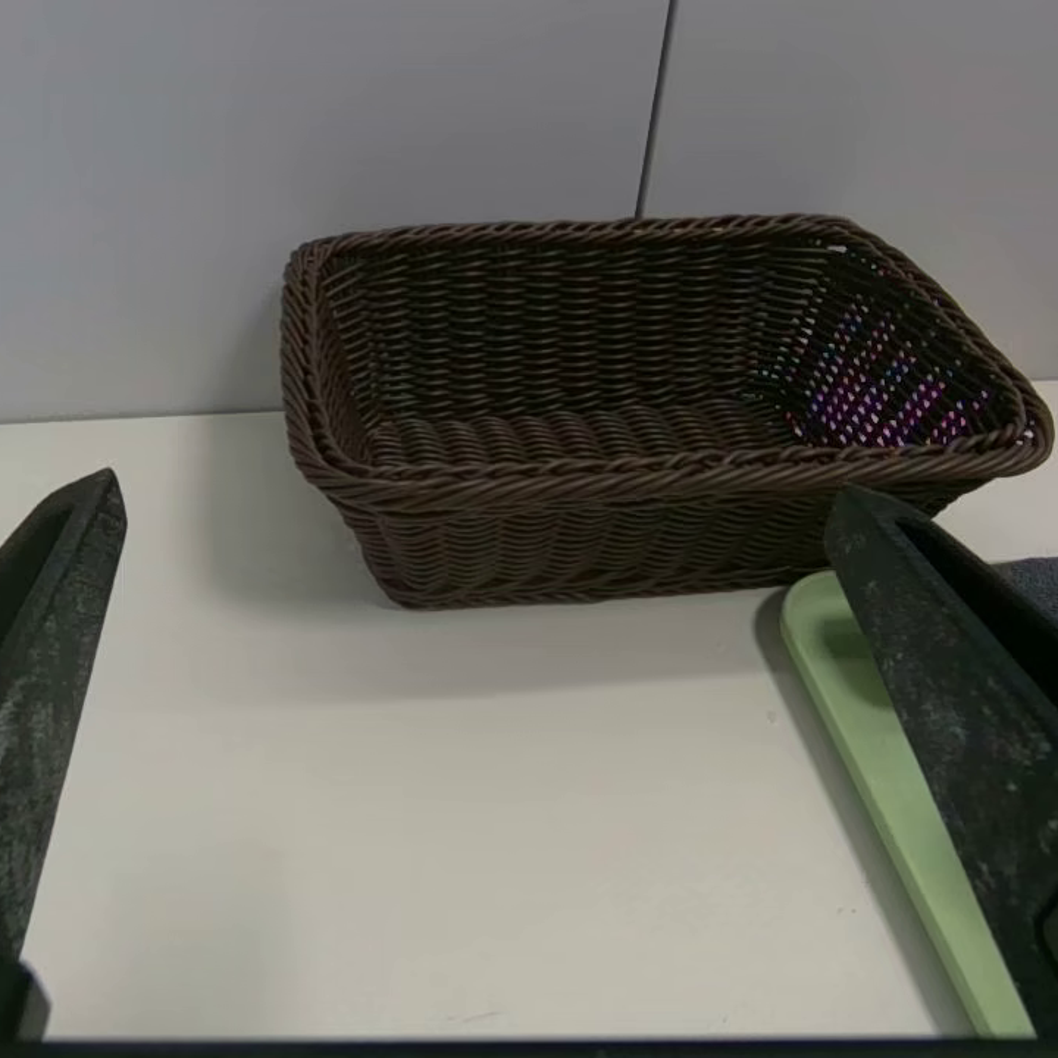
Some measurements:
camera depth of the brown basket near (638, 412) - 0.52 metres
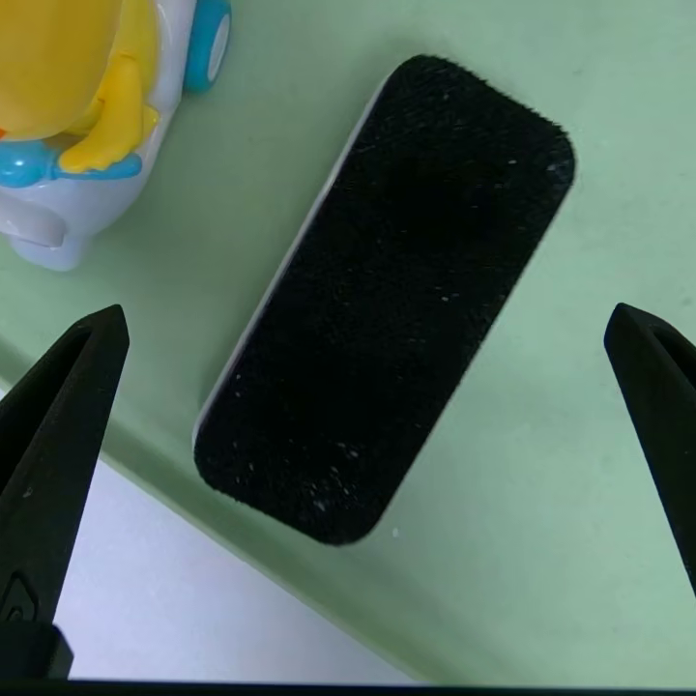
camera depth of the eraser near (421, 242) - 0.16 metres
